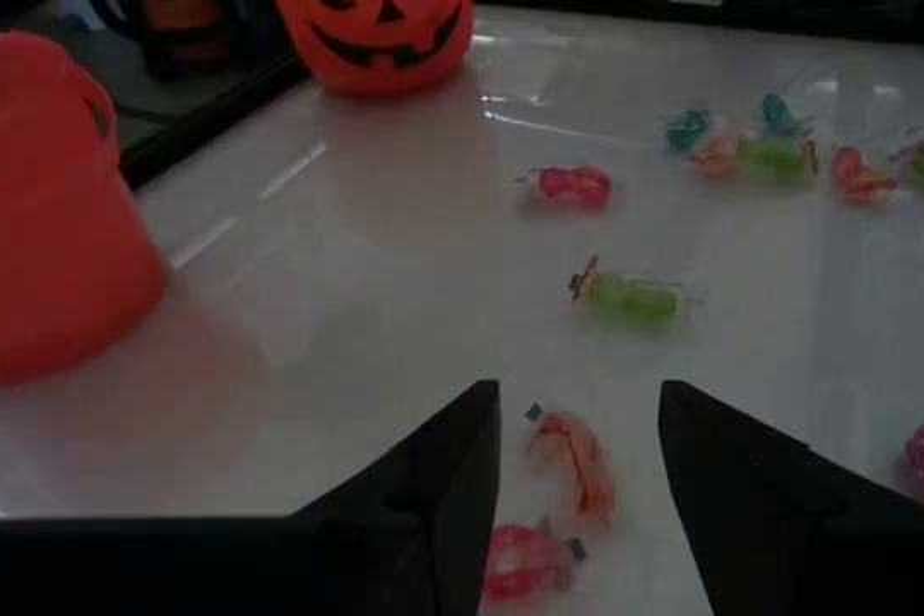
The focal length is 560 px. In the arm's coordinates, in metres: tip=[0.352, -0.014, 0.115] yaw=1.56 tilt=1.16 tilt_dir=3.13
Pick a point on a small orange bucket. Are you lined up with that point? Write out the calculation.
Small orange bucket: pixel (76, 272)
Going straight down, the gripper lands at: (565, 610)
Error right in the picture ~ -0.225 m
Error up in the picture ~ 0.133 m
Picture right, in the arm's axes = (cos(yaw), sin(yaw)) = (cos(1.56), sin(1.56)) = (0.011, 1.000)
Picture up, in the arm's axes = (-sin(yaw), cos(yaw)) = (-1.000, 0.011)
Move = error right * picture right + error up * picture up = -0.225 * (0.011, 1.000) + 0.133 * (-1.000, 0.011) = (-0.135, -0.224) m
Target = tip + move = (0.352, -0.014) + (-0.135, -0.224) = (0.217, -0.238) m
Length of the move = sqrt((-0.135)**2 + (-0.224)**2) = 0.262 m
Lined up (within 0.02 m)? 0.262 >= 0.02, so no
